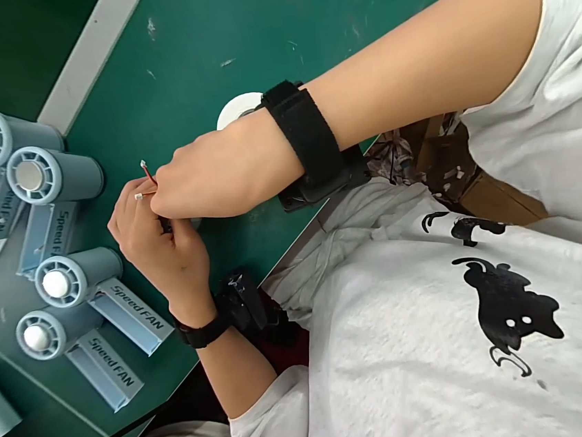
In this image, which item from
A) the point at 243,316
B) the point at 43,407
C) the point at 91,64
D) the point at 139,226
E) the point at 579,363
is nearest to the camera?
the point at 579,363

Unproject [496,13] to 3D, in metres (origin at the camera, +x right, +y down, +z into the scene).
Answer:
(0.096, -0.096, 0.114)

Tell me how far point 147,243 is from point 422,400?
8.70 inches

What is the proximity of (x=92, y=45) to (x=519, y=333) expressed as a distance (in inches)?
17.98

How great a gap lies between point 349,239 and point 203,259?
0.249 meters

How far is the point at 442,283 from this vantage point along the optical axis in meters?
0.171

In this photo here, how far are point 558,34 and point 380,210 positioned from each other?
0.327m

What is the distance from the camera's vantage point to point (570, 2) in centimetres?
11.0

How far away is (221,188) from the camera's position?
0.141 m

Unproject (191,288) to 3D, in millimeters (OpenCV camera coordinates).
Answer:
(-90, 63, 221)

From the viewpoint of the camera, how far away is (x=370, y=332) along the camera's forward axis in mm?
210

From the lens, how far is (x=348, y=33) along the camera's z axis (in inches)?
9.98

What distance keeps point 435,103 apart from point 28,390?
606 mm

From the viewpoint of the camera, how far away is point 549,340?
0.110 meters

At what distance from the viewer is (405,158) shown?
798 millimetres

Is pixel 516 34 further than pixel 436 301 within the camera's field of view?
No

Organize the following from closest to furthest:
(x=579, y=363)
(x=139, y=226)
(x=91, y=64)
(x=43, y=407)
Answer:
(x=579, y=363) → (x=139, y=226) → (x=91, y=64) → (x=43, y=407)

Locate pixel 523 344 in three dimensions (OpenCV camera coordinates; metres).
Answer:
(0.111, 0.060, 0.117)

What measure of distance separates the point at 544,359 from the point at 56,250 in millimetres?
436

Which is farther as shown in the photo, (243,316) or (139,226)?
(243,316)

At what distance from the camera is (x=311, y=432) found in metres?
0.244

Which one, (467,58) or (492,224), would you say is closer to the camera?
(467,58)

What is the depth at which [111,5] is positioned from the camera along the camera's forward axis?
0.266 metres
